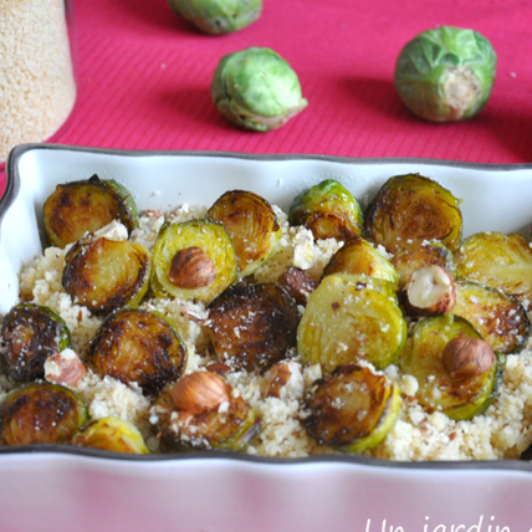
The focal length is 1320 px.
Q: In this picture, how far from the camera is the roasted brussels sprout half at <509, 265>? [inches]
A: 16 inches
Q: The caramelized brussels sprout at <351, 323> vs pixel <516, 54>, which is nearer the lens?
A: the caramelized brussels sprout at <351, 323>
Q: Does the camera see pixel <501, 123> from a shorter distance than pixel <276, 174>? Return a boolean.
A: false
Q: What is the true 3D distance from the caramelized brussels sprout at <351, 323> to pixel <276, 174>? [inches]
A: 3 inches
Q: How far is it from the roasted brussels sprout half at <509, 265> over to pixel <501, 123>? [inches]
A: 6 inches
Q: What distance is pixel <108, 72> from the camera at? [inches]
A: 22 inches
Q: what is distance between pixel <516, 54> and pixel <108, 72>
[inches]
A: 7 inches
